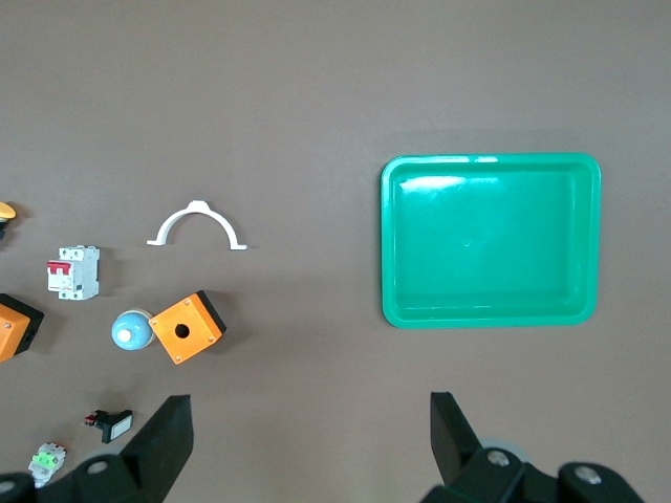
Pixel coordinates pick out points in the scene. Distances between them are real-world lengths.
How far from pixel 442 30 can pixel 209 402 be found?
69.5cm

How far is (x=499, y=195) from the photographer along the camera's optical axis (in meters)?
0.633

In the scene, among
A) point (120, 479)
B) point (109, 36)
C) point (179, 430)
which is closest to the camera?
point (120, 479)

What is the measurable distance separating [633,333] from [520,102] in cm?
41.7

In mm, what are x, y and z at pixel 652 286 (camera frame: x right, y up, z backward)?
(506, -54, -646)

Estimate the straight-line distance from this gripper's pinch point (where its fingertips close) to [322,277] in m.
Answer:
0.483

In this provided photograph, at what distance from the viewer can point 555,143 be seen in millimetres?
625

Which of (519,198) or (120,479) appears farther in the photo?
(519,198)

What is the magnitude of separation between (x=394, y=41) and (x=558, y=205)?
359mm

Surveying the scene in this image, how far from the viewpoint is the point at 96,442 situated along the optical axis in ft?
2.215

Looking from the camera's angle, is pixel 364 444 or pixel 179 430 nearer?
pixel 179 430

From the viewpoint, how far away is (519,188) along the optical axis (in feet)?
2.072

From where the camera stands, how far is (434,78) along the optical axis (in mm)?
615

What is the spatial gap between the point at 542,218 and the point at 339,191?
0.323 meters

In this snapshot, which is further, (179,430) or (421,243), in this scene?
(421,243)

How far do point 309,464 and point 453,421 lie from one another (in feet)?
2.092

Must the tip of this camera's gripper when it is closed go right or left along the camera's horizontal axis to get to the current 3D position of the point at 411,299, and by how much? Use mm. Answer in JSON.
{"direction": "right", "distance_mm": 128}

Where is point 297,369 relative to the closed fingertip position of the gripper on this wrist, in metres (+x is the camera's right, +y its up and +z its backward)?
(-0.056, -0.130, -0.498)

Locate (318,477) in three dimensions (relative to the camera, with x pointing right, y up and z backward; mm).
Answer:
(-34, -379, -681)

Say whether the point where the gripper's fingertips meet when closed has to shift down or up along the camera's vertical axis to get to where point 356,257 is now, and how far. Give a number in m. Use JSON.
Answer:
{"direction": "up", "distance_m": 0.053}

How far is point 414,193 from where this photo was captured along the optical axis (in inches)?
24.92

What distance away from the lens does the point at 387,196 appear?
609 millimetres

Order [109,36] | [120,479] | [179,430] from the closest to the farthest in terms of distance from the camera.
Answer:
1. [120,479]
2. [179,430]
3. [109,36]

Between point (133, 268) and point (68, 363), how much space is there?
0.641 feet

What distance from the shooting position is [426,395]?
2.184ft

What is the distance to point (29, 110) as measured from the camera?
0.620 m

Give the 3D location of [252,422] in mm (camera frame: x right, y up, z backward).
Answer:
(-143, -282, -671)
